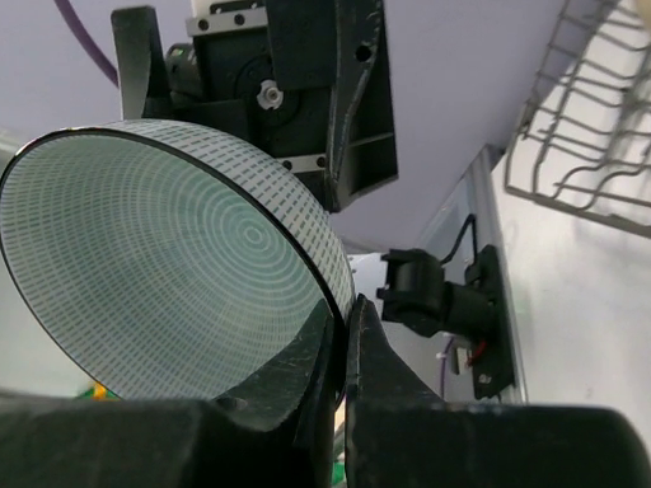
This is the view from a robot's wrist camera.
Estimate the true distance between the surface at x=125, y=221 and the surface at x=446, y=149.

roughly 68.7cm

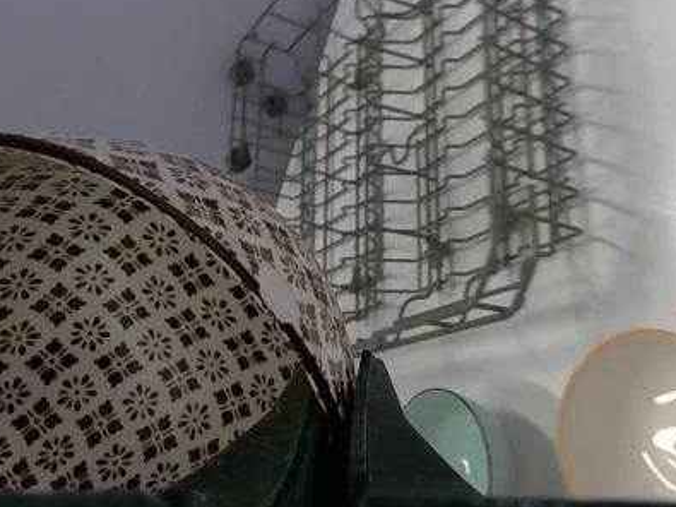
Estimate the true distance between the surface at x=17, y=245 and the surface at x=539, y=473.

roughly 39.9cm

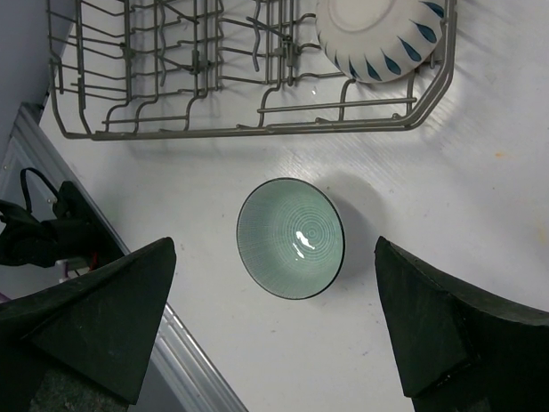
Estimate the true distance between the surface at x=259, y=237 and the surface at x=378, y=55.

roughly 20.0cm

